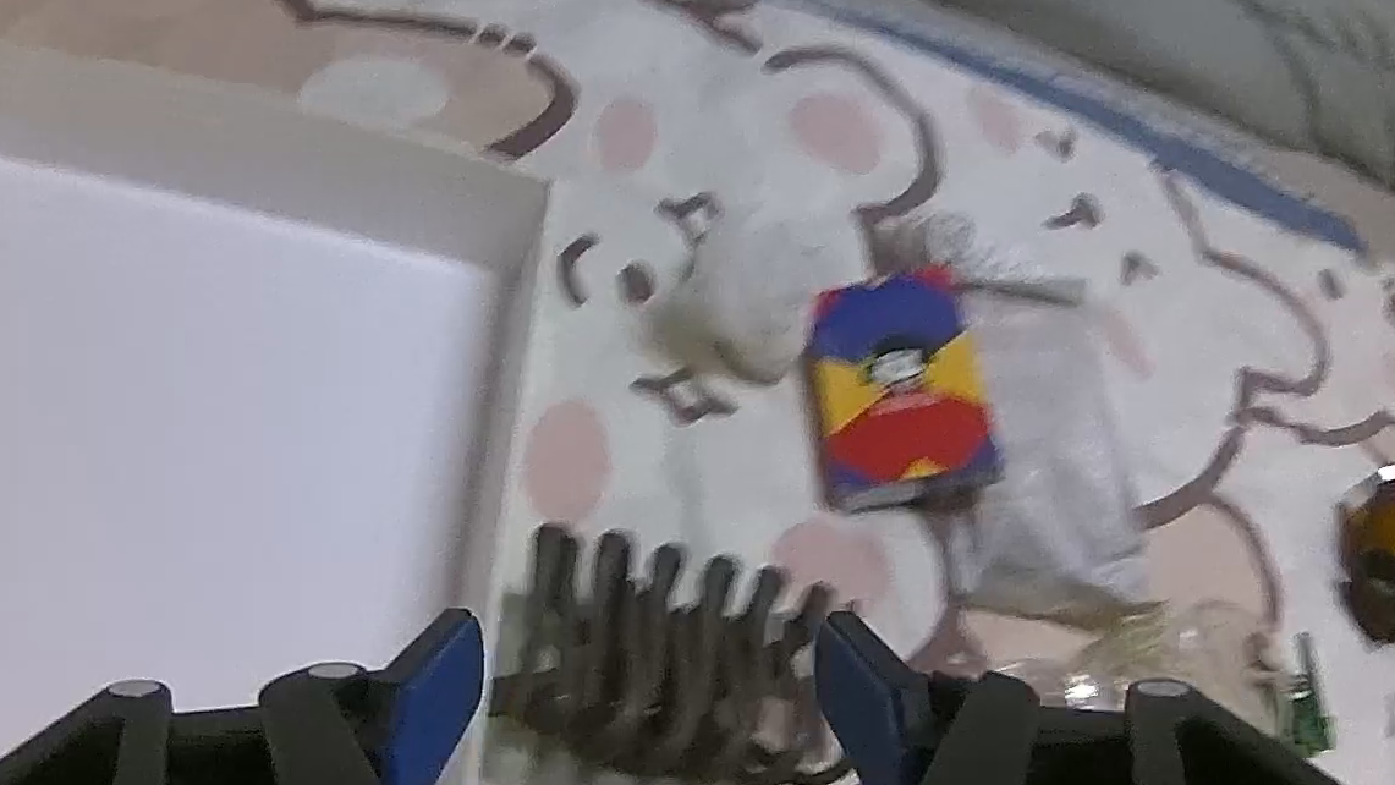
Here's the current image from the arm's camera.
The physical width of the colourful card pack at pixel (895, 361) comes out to 6.3 cm.
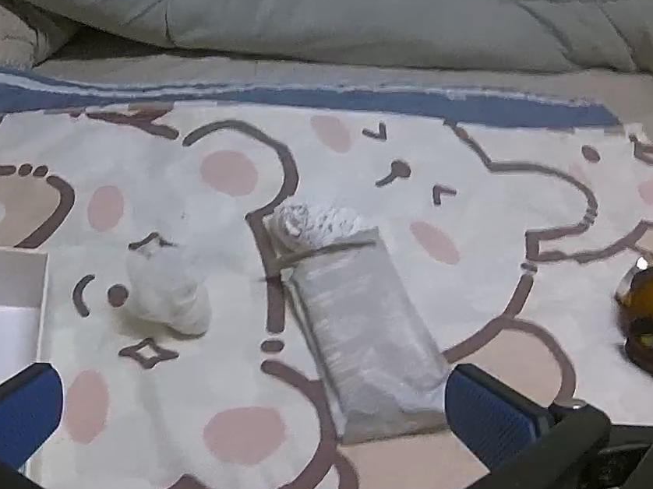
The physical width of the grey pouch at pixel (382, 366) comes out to 7.0 cm.
